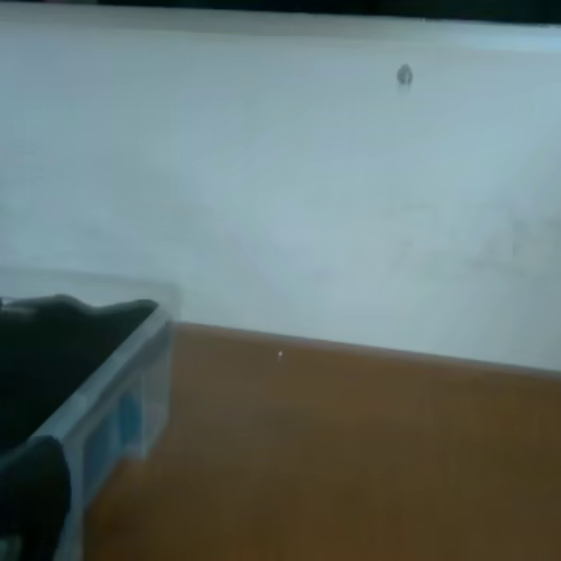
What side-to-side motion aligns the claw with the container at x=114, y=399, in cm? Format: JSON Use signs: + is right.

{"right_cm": -13.8}

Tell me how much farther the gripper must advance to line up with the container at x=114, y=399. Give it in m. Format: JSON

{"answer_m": 0.215}

